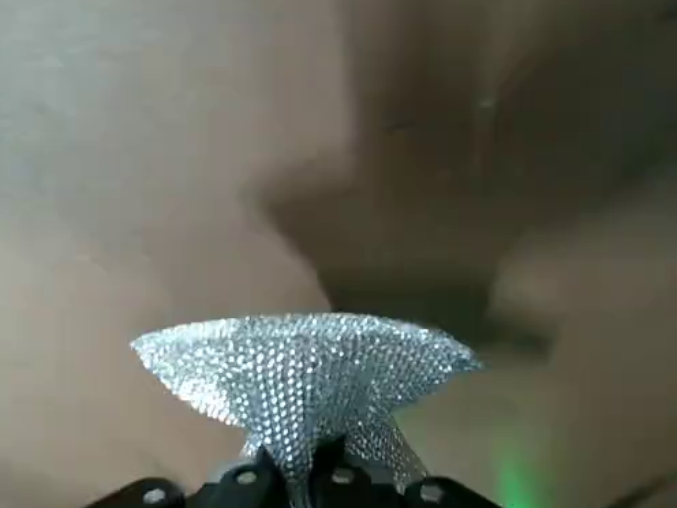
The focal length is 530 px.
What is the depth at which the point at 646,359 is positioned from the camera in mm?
195

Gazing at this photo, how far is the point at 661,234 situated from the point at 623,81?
5.4cm

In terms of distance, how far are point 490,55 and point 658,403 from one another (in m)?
0.193

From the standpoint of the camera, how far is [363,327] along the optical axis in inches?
5.05

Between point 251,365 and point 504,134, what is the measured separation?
0.078m

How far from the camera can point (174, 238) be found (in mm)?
153

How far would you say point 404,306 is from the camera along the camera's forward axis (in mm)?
173

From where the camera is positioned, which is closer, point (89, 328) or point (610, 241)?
point (610, 241)

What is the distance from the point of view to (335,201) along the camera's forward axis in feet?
0.449

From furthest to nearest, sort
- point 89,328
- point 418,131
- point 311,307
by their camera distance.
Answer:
point 89,328 > point 311,307 > point 418,131

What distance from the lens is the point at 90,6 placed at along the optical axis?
0.099m

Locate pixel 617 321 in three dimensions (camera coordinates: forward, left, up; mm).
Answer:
(175, -93, -22)

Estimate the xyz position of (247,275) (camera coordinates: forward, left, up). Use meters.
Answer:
(0.165, 0.028, -0.007)

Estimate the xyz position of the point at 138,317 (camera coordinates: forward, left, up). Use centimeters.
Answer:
(19.1, 7.2, -2.3)

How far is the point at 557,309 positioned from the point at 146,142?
13.2cm

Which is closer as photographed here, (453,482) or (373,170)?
(453,482)

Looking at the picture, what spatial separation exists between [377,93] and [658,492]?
13.42 inches

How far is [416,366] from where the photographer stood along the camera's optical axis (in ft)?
0.434

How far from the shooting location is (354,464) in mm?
122

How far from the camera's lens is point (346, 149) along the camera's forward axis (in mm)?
123

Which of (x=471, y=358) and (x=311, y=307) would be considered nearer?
(x=471, y=358)

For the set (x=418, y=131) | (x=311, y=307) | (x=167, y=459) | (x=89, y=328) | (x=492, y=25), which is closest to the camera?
(x=492, y=25)
